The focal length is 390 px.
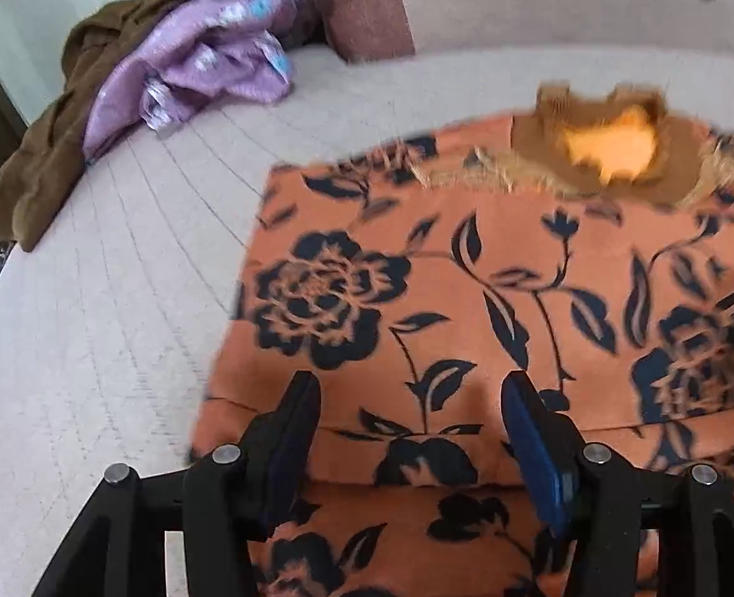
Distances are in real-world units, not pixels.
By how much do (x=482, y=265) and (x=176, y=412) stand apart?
0.176 metres

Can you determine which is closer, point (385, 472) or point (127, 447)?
point (385, 472)

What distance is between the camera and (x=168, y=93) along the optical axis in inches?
12.95

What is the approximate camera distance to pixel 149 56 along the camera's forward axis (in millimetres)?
296

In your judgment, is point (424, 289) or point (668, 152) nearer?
point (424, 289)

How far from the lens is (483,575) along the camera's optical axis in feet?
0.304

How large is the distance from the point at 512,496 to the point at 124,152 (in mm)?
505

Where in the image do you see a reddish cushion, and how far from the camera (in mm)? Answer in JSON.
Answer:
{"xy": [361, 10], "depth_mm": 359}

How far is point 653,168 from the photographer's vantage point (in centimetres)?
18.8

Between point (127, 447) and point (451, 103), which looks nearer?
point (127, 447)

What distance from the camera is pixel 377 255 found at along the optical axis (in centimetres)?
18.5

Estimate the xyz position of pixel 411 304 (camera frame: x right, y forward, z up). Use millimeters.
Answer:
(19, 165, -3)

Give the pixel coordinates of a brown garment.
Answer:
[55,148]

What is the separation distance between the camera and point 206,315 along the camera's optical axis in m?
0.219

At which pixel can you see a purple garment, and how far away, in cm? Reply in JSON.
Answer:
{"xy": [200, 66], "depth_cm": 31.4}

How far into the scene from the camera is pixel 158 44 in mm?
297

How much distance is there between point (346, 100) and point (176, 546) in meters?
0.367

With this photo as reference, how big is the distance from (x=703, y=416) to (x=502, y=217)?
0.136 m

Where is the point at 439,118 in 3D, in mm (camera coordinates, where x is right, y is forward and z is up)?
(56, 279, 143)

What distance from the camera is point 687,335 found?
0.121 metres
